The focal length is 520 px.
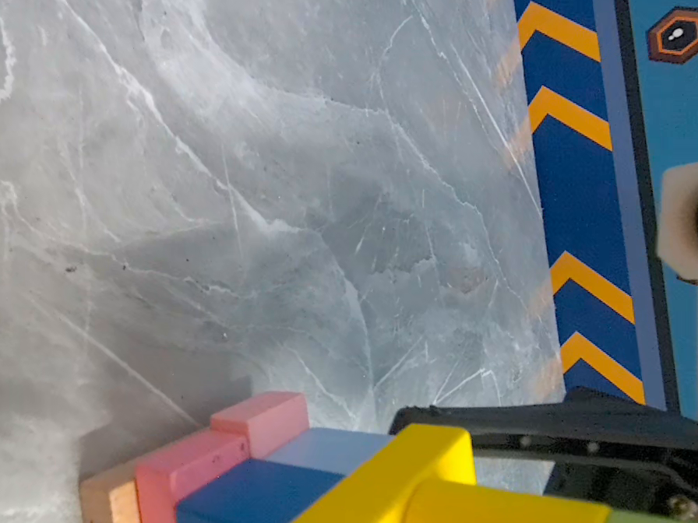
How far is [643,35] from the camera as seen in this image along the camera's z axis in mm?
621

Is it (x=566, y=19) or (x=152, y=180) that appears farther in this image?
(x=566, y=19)

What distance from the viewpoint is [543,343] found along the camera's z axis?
1.789 ft

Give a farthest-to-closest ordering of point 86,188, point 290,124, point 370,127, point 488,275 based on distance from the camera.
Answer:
1. point 488,275
2. point 370,127
3. point 290,124
4. point 86,188

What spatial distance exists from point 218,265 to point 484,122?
1.073 ft

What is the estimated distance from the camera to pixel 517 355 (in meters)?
0.472

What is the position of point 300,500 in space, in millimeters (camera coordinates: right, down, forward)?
(-10, 48, 111)

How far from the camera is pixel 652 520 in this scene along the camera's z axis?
102 millimetres

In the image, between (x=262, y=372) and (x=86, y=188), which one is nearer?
(x=86, y=188)

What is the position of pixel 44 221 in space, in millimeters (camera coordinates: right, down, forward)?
(-78, -10, 121)

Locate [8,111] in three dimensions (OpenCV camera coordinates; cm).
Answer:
(-8.4, -3.6, 11.6)

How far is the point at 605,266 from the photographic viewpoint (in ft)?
2.150

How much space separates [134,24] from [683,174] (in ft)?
0.565

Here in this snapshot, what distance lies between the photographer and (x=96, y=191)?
0.136 m

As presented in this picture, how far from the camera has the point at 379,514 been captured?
104mm

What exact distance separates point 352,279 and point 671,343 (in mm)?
491

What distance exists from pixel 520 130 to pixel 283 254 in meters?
0.393

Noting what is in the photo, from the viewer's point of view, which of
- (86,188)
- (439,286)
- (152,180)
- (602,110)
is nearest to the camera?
(86,188)

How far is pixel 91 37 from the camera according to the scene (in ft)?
0.463

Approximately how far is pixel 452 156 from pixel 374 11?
11.5 centimetres

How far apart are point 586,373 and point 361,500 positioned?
61.8cm

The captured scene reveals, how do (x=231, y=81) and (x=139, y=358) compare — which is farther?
(x=231, y=81)

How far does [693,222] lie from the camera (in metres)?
0.196
